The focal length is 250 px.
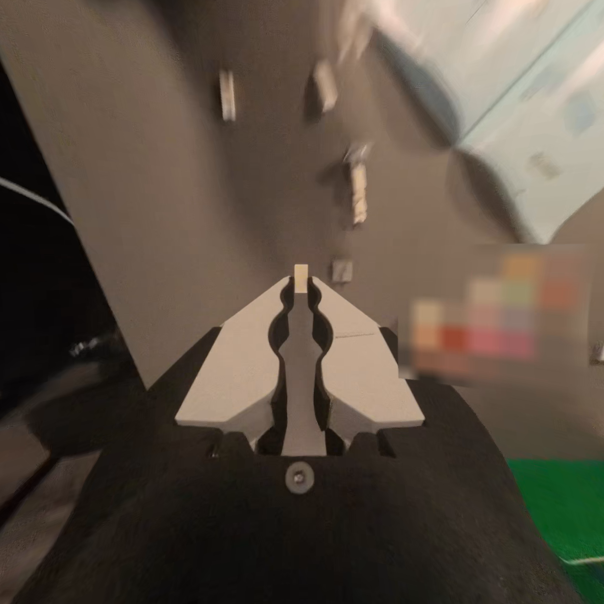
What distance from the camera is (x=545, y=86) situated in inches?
7.10

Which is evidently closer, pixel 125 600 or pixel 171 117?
pixel 125 600

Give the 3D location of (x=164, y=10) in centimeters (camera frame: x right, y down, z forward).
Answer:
(-8.3, -17.6, 15.3)

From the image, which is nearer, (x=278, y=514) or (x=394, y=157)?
(x=278, y=514)

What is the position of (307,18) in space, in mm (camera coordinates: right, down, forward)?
(4, -182, 163)

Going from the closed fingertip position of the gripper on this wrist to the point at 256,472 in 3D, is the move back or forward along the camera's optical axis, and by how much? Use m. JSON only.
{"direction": "back", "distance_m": 0.102}

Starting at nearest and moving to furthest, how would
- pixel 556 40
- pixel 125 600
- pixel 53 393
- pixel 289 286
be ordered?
pixel 125 600, pixel 289 286, pixel 556 40, pixel 53 393

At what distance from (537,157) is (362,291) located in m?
0.160

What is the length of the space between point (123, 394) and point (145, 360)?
19.5 centimetres

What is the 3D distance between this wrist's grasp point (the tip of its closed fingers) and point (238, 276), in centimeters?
6.9

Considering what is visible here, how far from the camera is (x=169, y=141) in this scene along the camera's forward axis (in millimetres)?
170

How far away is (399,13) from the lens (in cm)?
16.0

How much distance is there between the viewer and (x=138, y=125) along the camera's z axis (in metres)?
0.165

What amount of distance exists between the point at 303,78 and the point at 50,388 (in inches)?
17.24

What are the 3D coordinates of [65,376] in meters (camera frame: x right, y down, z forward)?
(-0.289, 0.091, 0.311)

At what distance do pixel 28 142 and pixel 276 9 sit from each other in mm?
192

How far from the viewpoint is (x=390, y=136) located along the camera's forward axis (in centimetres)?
18.8

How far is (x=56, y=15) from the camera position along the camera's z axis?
14.6 centimetres

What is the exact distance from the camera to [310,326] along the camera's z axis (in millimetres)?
220

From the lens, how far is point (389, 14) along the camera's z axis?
0.160m

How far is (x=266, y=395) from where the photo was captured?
0.231ft

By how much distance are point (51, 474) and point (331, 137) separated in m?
1.686

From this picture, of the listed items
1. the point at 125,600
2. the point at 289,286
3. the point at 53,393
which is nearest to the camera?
the point at 125,600

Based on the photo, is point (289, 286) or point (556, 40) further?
point (556, 40)

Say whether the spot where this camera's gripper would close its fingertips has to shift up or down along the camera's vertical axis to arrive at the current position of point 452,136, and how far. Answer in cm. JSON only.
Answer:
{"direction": "up", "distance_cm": 11.3}

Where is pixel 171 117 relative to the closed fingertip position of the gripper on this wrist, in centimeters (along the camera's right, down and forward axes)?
(-8.6, -10.8, 1.3)

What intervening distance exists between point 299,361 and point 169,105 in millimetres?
210
